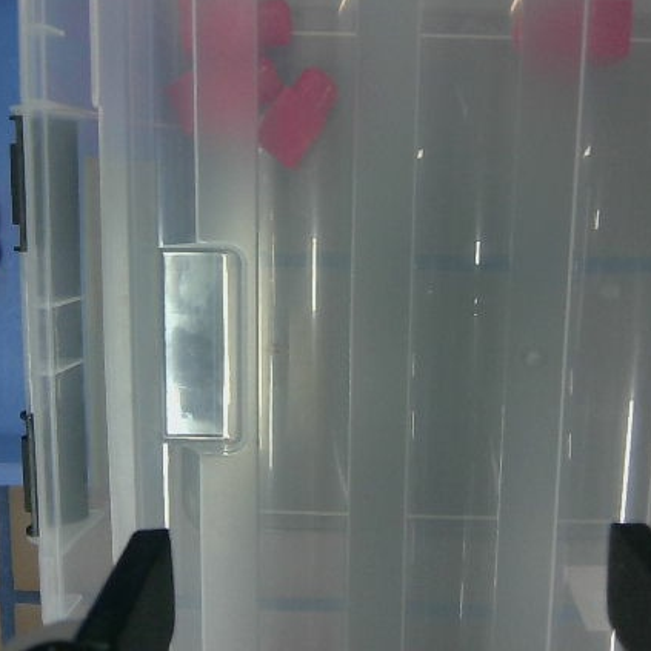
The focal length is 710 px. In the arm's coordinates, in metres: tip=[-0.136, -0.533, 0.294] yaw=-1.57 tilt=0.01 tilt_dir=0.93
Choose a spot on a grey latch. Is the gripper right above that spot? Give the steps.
Grey latch: at (19, 186)
Where the gripper would land: (359, 327)
Gap right in the picture ≈ -0.133 m
Gap up in the picture ≈ 0.086 m
Picture right, in the arm's axes = (cos(yaw), sin(yaw)) = (cos(-1.57), sin(-1.57)) = (0.001, -1.000)
Picture up, in the arm's axes = (-sin(yaw), cos(yaw)) = (1.000, 0.001)
Move = gap right × picture right + gap up × picture up = -0.133 × (0.001, -1.000) + 0.086 × (1.000, 0.001) = (0.086, 0.133) m
Target = tip + move = (-0.136, -0.533) + (0.086, 0.133) = (-0.050, -0.400) m
Distance to move = √(0.086² + 0.133²) = 0.158 m
Lined up (within 0.02 m)? 0.158 ≥ 0.02, so no
